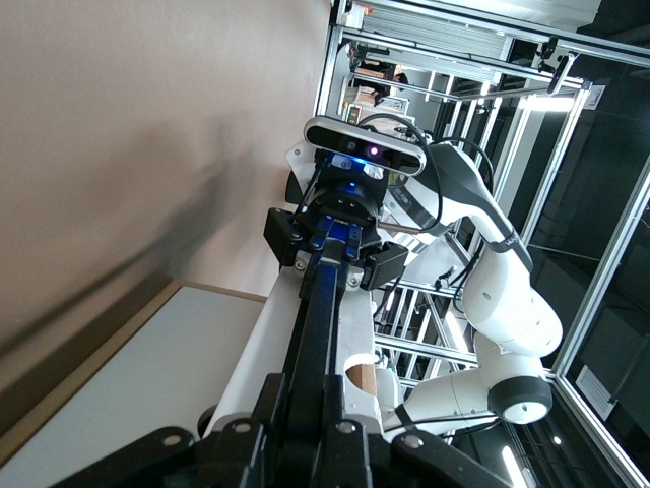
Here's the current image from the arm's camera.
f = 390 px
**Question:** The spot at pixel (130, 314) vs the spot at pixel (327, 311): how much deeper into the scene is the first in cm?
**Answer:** ~12.5 cm

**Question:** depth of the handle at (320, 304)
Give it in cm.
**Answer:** ~21.0 cm

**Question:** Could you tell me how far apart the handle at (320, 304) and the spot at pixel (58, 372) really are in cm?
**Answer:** ~17.8 cm

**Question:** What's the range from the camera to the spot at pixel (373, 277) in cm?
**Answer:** ~29.8 cm

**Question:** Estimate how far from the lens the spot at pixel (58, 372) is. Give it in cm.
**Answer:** ~24.8 cm

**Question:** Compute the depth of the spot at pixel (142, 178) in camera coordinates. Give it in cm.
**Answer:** ~30.2 cm

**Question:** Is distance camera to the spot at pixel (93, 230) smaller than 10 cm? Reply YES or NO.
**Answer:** NO

